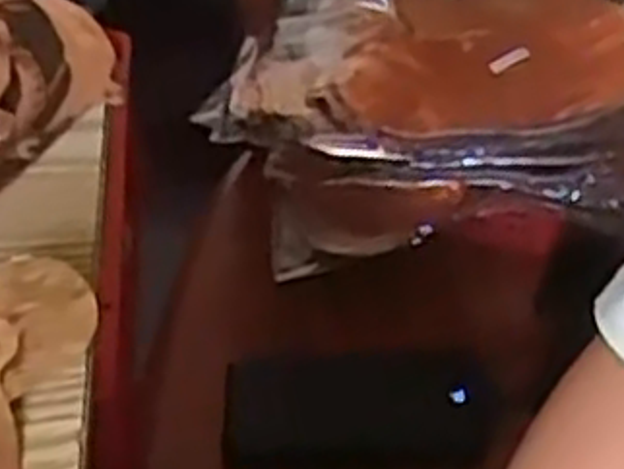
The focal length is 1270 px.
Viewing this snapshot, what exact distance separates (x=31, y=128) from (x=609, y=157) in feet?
1.523

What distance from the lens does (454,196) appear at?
33.45 inches

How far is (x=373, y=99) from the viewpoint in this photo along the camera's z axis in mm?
888

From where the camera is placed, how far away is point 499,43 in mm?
960

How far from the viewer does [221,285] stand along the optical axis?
889 mm

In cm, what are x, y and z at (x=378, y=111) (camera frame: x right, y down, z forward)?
(4.6, -8.5, 87.5)

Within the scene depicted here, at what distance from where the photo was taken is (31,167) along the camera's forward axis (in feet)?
1.520

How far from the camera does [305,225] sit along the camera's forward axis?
851 millimetres

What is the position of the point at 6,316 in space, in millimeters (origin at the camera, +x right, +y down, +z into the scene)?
(-88, 23, 387)

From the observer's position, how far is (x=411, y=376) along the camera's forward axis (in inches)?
30.69

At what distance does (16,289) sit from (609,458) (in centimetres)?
18.2

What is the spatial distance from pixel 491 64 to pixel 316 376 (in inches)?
11.68

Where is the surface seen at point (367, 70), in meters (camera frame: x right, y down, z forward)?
(0.040, -0.120, 0.930)

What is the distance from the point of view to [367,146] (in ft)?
2.761

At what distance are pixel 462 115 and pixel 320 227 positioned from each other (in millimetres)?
128

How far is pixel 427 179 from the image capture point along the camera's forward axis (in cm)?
84.3

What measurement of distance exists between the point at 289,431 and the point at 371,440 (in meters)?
0.049

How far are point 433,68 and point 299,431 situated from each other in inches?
12.20
